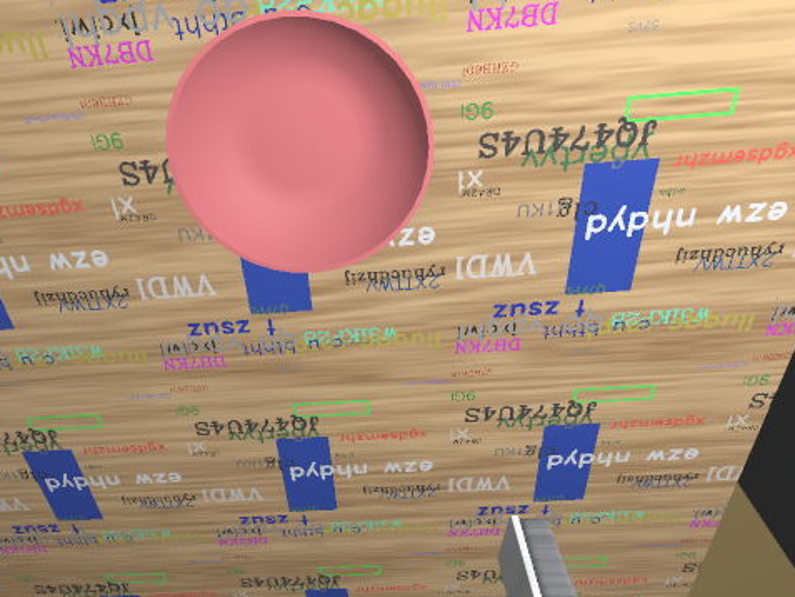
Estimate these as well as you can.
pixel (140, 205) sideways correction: Left 4.3 inches
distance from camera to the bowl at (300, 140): 14.7 inches
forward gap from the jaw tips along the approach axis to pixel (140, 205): 11.9 inches
